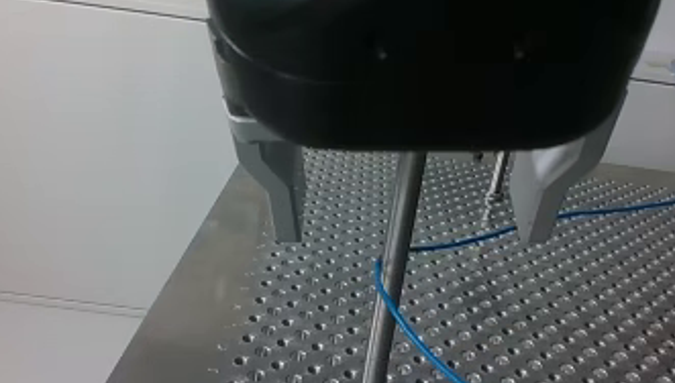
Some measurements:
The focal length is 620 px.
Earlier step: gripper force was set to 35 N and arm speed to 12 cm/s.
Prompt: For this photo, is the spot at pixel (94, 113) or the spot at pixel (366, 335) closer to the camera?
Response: The spot at pixel (366, 335)

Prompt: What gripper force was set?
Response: The gripper force was set to 35 N.

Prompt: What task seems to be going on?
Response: The robot seems to be handling or routing a blue cable around metal posts.

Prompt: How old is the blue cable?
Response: The photo can't show how old the blue cable is.

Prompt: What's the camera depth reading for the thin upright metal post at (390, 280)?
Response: Around 27.8 cm

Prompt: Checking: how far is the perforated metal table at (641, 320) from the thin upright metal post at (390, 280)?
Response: Around 24.5 cm

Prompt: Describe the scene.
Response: A dark gripper with two grey jaws hangs over a metal surface covered in a grid of holes. Metal posts stand on the surface, and a blue cable runs around the nearer one. The background is white.

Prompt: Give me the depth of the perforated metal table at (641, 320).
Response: Around 42.6 cm

